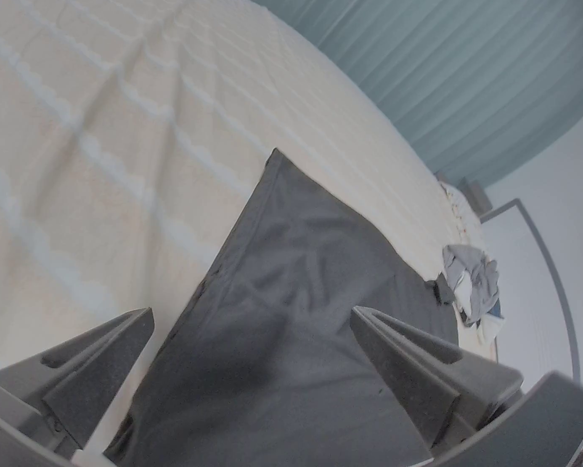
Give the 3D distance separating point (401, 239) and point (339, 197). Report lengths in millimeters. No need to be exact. 190 mm
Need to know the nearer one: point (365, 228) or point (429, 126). point (365, 228)
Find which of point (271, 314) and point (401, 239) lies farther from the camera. point (401, 239)
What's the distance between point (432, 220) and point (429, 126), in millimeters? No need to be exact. 1077 mm
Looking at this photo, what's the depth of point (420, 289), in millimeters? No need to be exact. 385 mm
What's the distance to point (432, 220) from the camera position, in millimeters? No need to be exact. 693 mm
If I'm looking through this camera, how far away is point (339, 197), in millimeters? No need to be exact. 321 mm
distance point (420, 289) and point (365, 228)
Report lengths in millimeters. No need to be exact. 190 mm
